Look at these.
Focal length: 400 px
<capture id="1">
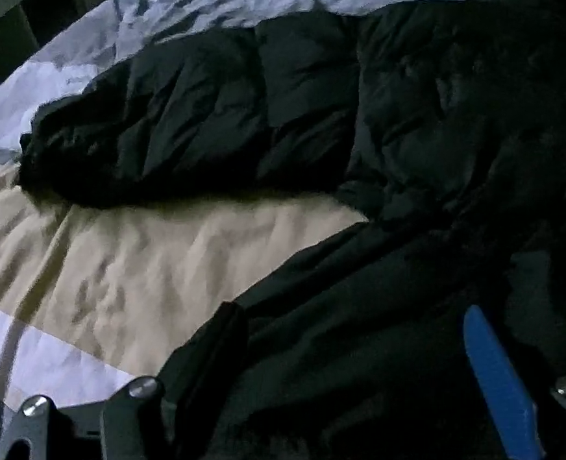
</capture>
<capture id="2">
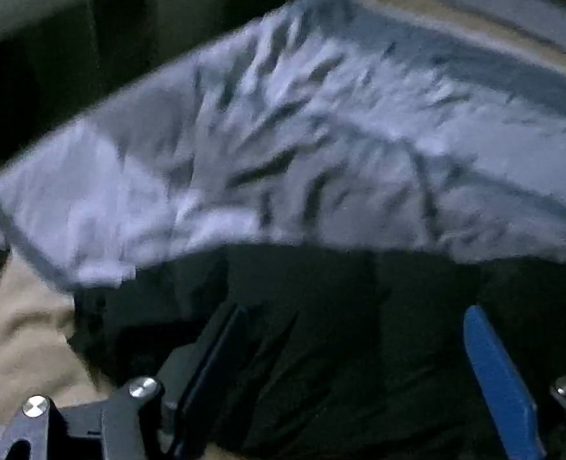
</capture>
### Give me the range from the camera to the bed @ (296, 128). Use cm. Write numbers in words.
Sixty-one centimetres

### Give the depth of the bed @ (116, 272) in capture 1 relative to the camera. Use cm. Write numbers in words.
Thirty-one centimetres

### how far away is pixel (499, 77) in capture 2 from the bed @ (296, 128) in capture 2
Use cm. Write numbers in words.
Fifty-seven centimetres

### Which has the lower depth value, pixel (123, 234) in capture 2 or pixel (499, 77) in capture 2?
Pixel (123, 234) in capture 2

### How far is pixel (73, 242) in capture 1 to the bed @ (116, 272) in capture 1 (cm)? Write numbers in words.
Seven centimetres

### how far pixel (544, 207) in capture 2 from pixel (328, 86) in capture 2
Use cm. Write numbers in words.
Forty-four centimetres

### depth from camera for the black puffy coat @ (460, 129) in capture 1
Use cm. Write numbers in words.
Twenty-five centimetres

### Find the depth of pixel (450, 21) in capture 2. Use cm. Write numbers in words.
One hundred four centimetres

